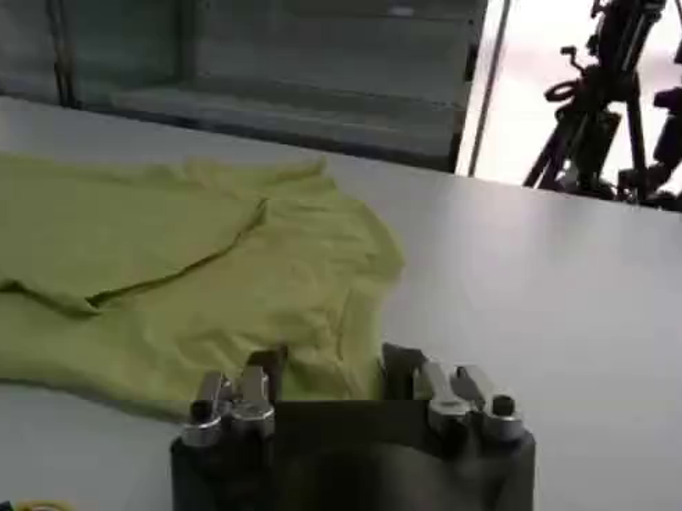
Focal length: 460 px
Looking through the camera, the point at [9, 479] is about 16 centimeters away.
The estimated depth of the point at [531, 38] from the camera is 114 centimeters.
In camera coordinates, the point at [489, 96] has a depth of 119 centimeters.
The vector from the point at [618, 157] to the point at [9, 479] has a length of 130 centimeters.
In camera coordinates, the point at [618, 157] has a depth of 114 centimeters.
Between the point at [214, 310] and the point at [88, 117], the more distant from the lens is the point at [88, 117].
